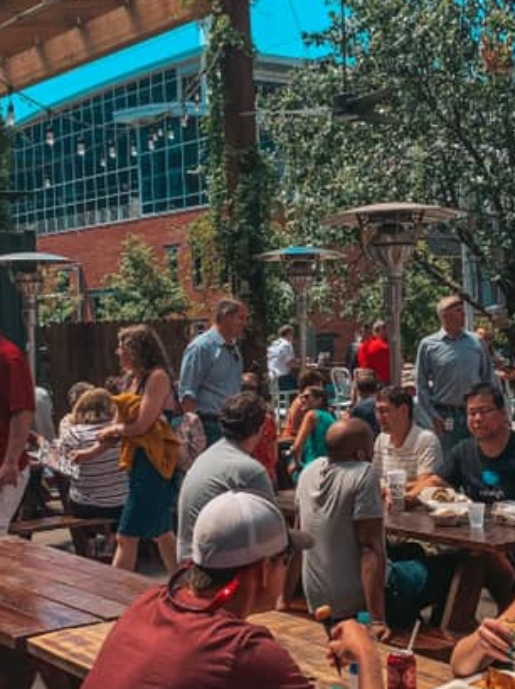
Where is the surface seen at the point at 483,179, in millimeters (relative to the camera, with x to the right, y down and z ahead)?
(2752, -2005, 15530)

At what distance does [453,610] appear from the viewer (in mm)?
5073

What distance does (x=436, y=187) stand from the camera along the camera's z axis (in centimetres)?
1586

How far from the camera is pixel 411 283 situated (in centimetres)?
1941

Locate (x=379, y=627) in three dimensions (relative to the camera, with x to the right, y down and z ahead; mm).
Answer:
(313, 722, 3296)

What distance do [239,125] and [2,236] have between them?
26.2 ft

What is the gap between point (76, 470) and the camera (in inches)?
280

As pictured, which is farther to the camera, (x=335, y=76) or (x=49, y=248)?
(x=49, y=248)

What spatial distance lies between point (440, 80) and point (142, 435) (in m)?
10.2

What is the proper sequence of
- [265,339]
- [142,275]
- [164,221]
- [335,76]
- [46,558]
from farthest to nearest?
[164,221]
[142,275]
[335,76]
[265,339]
[46,558]

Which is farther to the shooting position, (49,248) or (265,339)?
(49,248)

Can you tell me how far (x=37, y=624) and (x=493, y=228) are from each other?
12543 mm

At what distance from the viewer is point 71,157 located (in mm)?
37137

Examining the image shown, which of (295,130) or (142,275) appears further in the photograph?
(142,275)

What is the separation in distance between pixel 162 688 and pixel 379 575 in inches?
108

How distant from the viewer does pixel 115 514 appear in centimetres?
714

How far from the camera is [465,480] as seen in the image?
5.54 meters

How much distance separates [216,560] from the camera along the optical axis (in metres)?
2.26

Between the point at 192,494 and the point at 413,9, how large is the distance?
11.9 meters

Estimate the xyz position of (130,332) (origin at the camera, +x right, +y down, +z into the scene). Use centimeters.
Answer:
(-62, -6, 634)

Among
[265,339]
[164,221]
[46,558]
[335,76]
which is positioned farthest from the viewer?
[164,221]

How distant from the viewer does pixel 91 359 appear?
676 inches

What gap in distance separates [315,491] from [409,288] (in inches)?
595
